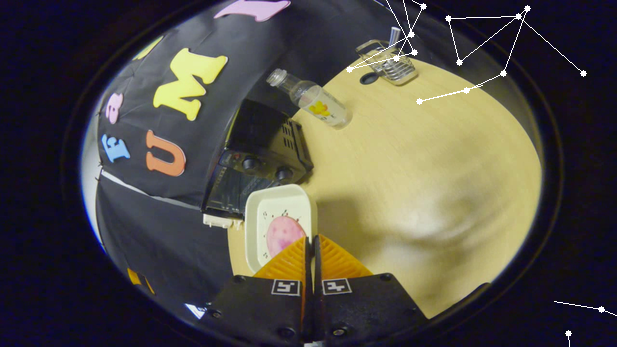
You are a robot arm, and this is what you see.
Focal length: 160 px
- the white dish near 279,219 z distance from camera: 7 inches
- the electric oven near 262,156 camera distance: 10 inches
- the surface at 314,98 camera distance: 9 inches
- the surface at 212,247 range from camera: 29 inches
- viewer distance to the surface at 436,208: 6 inches
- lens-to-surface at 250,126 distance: 11 inches
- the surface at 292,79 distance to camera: 9 inches
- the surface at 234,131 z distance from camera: 10 inches
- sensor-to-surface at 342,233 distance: 9 inches
